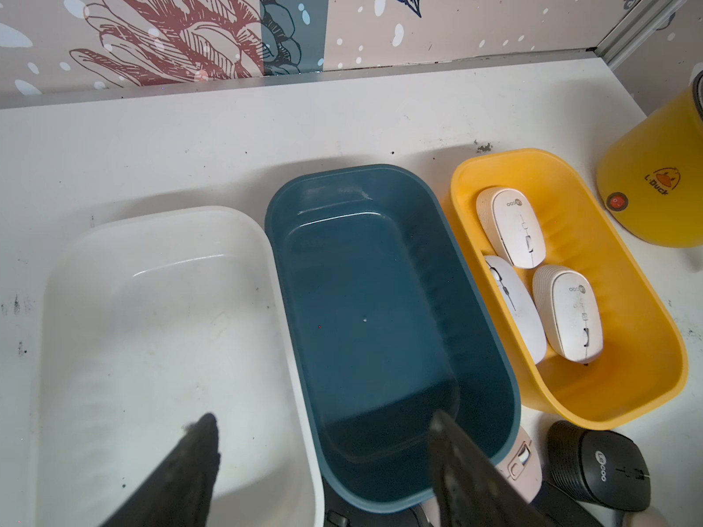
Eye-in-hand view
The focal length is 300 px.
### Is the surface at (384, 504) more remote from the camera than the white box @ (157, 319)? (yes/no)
no

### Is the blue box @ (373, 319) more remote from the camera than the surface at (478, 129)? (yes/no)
no

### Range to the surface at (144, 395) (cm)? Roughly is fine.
23 cm

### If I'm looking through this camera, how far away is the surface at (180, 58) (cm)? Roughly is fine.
35 cm

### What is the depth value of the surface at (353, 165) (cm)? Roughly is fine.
37 cm

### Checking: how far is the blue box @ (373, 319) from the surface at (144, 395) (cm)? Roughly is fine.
21 cm

